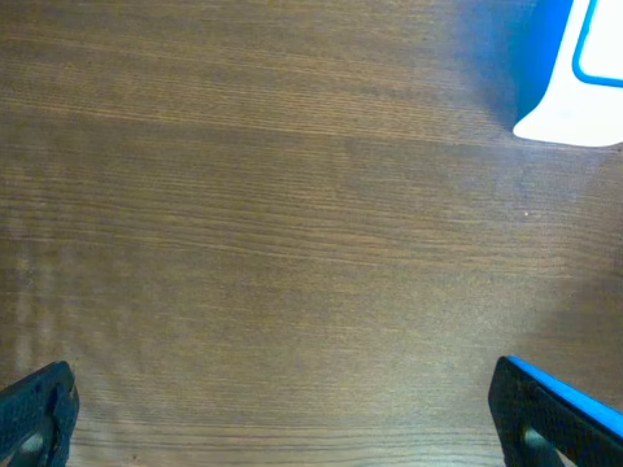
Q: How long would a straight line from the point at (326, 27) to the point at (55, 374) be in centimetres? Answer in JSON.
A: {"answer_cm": 34.6}
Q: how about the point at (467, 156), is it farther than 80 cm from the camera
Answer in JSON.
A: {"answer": false}
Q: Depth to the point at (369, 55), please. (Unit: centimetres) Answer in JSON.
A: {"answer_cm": 35.8}
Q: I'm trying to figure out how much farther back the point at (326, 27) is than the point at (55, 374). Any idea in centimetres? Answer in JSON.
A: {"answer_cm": 27.1}
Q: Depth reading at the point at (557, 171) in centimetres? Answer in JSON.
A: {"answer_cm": 36.5}
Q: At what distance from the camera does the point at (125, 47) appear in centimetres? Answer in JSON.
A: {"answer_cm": 34.4}
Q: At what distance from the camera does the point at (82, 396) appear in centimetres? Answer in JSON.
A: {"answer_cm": 32.9}
